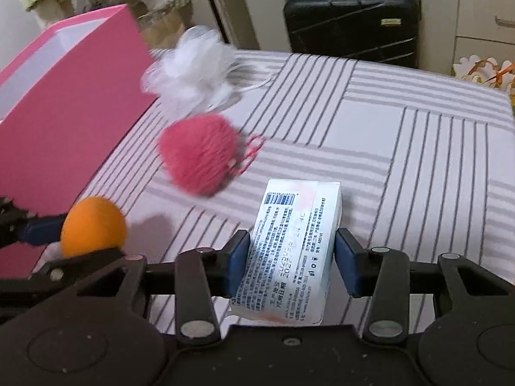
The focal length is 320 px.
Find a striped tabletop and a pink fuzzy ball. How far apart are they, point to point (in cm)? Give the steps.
Striped tabletop: at (424, 134), depth ~ 23.0 cm
Pink fuzzy ball: at (197, 155), depth ~ 21.5 cm
Difference across the image ~ 16.9 cm
Depth difference = 23.0 - 21.5 = 1.5 cm
Straight-line distance = sqrt(difference across the image**2 + depth difference**2) = sqrt(16.9**2 + 1.5**2) = 17.0 cm
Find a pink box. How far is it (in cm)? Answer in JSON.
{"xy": [52, 126], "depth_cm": 21.6}
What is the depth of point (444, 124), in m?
0.233
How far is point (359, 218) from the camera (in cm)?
19.7
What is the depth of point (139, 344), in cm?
4.8
